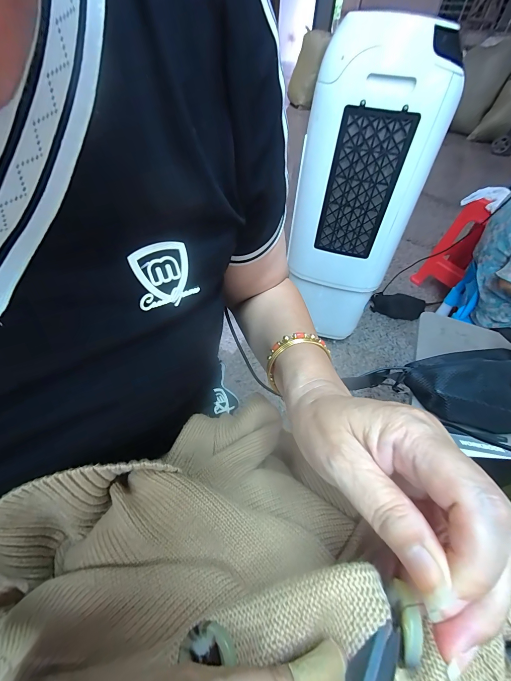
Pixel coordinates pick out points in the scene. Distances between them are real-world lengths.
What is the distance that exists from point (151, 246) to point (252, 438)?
0.179m

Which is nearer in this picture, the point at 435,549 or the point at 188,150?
the point at 435,549

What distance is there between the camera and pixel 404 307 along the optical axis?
4.765ft

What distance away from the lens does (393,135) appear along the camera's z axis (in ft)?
2.333

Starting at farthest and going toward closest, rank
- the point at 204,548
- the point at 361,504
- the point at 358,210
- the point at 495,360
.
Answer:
the point at 358,210 > the point at 495,360 > the point at 204,548 > the point at 361,504

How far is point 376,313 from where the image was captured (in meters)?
1.451

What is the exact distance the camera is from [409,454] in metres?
0.124

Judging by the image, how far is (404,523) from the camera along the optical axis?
11.6cm

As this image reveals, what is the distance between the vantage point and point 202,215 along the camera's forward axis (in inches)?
6.72

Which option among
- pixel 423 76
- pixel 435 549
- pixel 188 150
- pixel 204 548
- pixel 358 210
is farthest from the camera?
pixel 358 210

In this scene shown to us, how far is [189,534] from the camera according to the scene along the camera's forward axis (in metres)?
0.185

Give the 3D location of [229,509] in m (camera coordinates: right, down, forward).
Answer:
(-0.017, 0.109, 0.184)

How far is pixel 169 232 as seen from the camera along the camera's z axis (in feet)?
0.534

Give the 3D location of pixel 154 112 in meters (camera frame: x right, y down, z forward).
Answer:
(-0.048, -0.108, 0.135)

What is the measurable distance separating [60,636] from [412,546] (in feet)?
0.616

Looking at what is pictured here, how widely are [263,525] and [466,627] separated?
110mm

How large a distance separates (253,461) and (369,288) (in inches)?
37.26

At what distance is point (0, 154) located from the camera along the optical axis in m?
0.103

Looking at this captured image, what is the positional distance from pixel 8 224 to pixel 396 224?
0.948m

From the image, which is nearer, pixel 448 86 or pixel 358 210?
pixel 448 86

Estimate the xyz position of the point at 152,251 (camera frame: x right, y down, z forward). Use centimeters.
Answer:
(-5.9, -5.0, 16.2)

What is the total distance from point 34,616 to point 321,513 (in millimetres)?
180

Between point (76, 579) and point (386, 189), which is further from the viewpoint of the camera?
point (386, 189)
